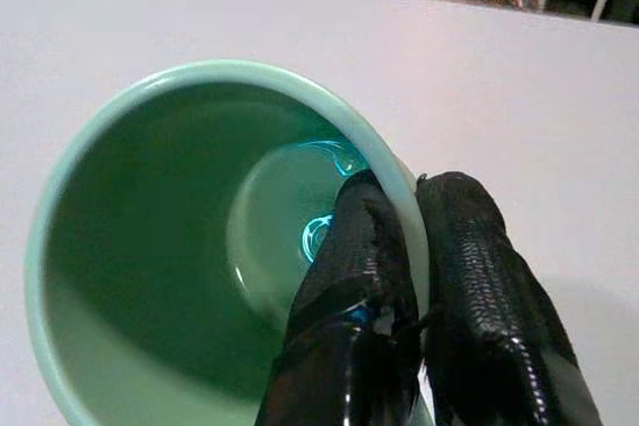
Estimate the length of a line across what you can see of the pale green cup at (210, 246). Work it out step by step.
Physical size: about 7.5 cm
Edge pixels: (40, 367), (374, 131)
Size in pixels = sqrt((374 - 40)^2 + (367 - 131)^2) = 409 px
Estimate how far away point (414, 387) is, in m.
0.07
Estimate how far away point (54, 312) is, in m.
0.09
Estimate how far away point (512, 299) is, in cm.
6.1
